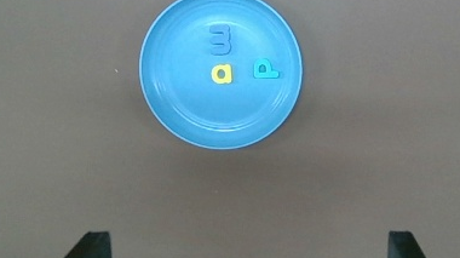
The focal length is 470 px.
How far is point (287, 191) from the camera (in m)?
0.62
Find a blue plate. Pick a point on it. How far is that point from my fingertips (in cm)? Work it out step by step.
Where the fingertips would meet: at (251, 242), depth ≈ 16.4 cm
Blue plate: at (219, 56), depth ≈ 58.5 cm
Ahead = object depth - fingertip depth = 58.5 - 16.4 = 42.1 cm
Right of the fingertips ≈ -6.6 cm
Down from the fingertips ≈ -7.3 cm
Distance = √(ahead² + right² + down²) = √(42.1² + (-6.6)² + (-7.3)²) = 43.2 cm
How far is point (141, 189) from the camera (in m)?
0.61
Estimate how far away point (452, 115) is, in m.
0.61
